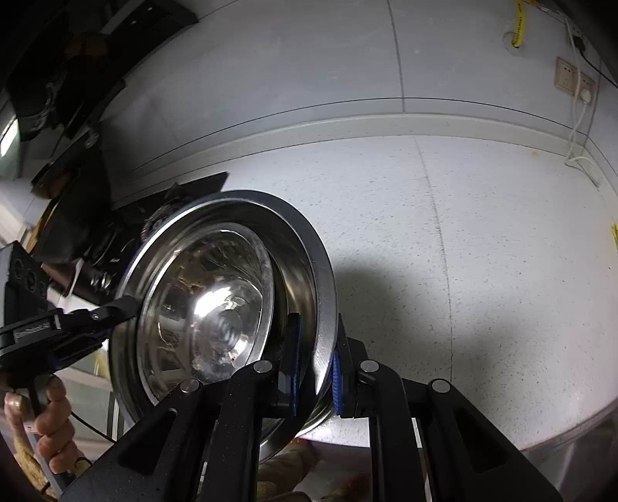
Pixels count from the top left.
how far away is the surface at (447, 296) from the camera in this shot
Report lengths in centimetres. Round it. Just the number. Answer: 26
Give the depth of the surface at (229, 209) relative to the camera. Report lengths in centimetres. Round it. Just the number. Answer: 16
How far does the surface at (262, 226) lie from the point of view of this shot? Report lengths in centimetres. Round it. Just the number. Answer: 15
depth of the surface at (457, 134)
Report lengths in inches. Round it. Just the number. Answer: 16
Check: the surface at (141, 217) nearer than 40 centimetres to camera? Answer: No
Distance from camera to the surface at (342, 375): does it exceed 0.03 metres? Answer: Yes
